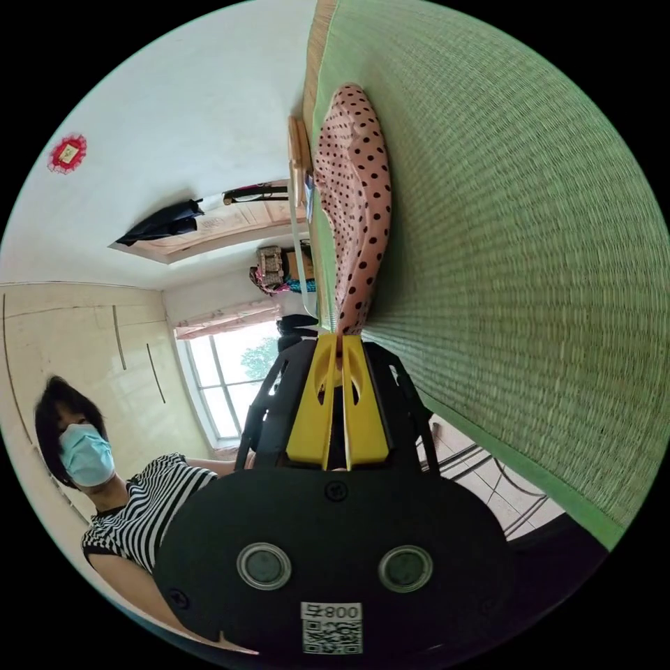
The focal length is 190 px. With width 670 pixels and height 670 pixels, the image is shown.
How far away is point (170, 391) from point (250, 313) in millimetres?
2143

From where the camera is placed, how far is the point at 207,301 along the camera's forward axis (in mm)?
3047

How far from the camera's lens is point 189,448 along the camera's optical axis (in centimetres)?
284.1

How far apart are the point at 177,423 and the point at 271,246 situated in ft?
11.470

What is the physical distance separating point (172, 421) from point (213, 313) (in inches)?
83.99

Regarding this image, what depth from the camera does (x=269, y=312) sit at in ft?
10.651

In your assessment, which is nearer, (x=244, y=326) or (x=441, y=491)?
(x=441, y=491)

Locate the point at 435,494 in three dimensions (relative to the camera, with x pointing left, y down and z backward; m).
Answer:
(-0.028, 0.044, -0.042)

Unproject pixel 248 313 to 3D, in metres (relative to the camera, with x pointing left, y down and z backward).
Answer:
(1.530, -0.476, -3.175)

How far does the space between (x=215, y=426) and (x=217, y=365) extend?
1.555 metres

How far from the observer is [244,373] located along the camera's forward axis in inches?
142.81

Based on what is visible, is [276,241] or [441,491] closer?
[441,491]

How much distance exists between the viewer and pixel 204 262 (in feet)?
7.561

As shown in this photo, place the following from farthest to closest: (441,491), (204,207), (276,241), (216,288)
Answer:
(216,288)
(276,241)
(204,207)
(441,491)

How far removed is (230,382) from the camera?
142.47 inches

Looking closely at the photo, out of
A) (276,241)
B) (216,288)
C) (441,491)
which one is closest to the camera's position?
(441,491)

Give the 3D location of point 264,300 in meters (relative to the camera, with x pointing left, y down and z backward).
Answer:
(1.253, -0.705, -3.219)

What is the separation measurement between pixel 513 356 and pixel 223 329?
12.253 ft

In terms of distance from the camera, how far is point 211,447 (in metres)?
3.460

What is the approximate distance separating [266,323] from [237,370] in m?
1.159

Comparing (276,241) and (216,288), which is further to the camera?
(216,288)

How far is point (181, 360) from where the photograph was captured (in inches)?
122.94

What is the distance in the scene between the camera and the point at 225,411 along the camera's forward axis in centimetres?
373.0
